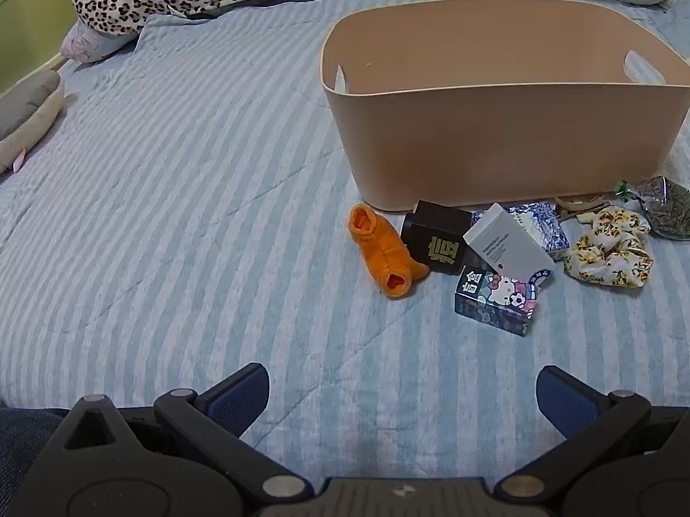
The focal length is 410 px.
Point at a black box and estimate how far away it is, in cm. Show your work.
Location: (432, 232)
Endpoints: (428, 265), (442, 205)
Size in the image = √((442 − 428)² + (265 − 205)²) = 62 px
True size ≈ 4.3 cm
Distance = focal length × true size / size in the image = 410 × 4.3 / 62 = 28.4 cm
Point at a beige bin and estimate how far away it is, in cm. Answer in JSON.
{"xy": [459, 99], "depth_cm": 23.0}
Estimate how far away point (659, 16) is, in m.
0.59
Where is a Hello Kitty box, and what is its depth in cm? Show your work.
Location: (486, 296)
Endpoints: (457, 288), (533, 312)
Size in the image = √((533 − 457)² + (312 − 288)²) = 80 px
True size ≈ 4.9 cm
Distance = focal length × true size / size in the image = 410 × 4.9 / 80 = 25.1 cm
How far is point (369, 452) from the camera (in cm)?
22.3
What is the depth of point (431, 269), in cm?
28.6
